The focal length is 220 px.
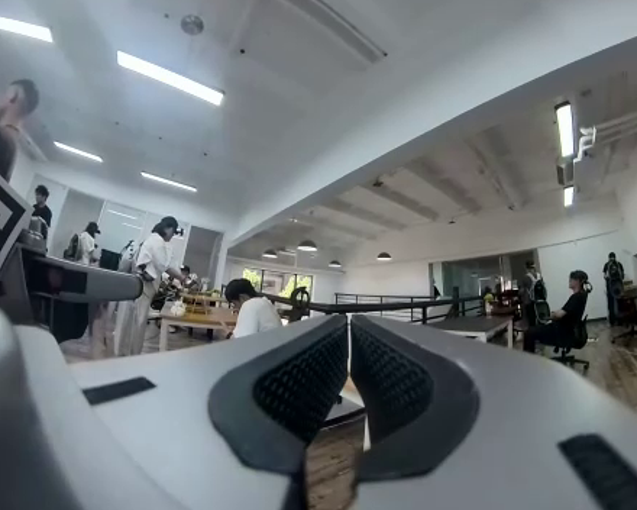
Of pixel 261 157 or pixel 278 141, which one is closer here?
pixel 278 141

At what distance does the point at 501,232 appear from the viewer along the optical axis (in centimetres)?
499.0

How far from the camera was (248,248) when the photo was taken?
7.31 meters

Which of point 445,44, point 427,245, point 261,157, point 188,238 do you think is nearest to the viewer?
point 445,44

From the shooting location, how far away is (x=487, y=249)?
5.29m

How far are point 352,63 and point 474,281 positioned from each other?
6.72m

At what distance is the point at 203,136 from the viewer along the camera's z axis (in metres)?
3.77

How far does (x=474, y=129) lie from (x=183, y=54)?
11.452ft

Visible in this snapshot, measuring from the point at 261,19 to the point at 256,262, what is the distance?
664.8 cm

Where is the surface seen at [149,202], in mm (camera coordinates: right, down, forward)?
(-4489, -1168, 5030)

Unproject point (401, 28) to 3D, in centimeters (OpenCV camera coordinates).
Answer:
(76.0, -219.5, 131.1)

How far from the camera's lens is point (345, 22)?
1.27 m

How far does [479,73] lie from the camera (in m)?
0.81

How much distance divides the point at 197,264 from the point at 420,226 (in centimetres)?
703.0

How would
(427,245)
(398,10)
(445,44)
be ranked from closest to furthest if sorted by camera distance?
1. (445,44)
2. (398,10)
3. (427,245)

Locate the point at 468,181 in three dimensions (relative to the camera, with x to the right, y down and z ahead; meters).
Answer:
(3.556, -1.624, 4.226)

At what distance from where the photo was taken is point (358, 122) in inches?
72.85

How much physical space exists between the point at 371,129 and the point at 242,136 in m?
3.00

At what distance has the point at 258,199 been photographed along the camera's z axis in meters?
4.45

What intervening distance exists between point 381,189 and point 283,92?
3.57m

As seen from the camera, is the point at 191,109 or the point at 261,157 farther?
the point at 261,157

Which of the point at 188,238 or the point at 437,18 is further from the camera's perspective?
the point at 188,238

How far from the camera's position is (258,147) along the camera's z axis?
3.96 meters
